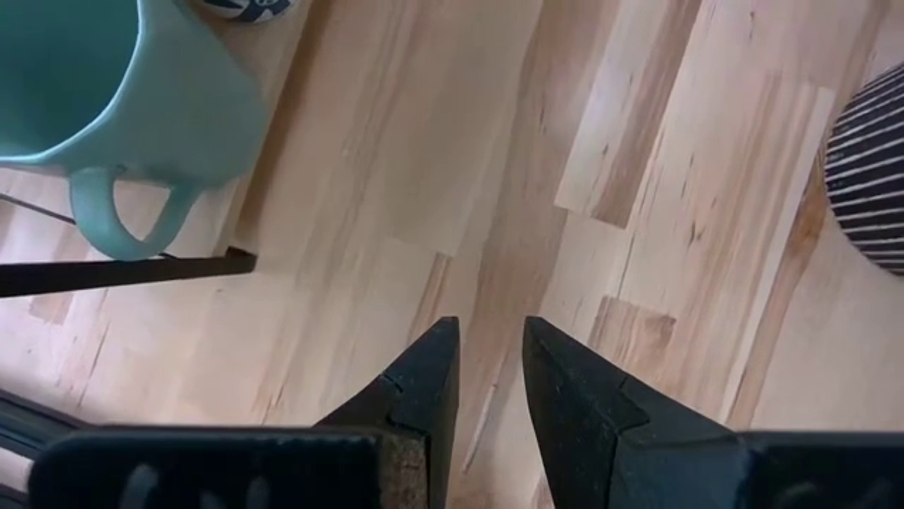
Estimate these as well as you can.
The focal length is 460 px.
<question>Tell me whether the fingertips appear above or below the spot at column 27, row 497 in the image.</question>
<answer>In the image, the fingertips are above the spot at column 27, row 497.</answer>
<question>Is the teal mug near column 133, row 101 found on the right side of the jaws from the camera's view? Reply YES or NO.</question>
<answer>NO</answer>
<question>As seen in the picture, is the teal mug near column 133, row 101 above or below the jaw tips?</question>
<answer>In the picture, the teal mug near column 133, row 101 is above the jaw tips.</answer>
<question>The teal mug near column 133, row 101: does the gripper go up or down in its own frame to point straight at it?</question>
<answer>The gripper should go up.</answer>
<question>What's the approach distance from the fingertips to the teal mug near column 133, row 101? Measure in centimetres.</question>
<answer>5.5 cm ahead.</answer>
